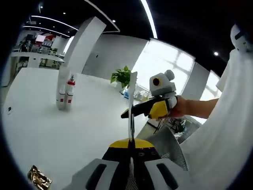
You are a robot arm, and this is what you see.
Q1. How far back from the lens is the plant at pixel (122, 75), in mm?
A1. About 1133 mm.

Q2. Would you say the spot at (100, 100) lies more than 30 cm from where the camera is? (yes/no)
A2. Yes.

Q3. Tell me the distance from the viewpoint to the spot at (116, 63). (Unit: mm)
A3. About 2677 mm.

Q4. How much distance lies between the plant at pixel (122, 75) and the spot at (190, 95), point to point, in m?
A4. About 2.089 m.

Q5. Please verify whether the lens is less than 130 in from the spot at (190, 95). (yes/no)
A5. Yes.

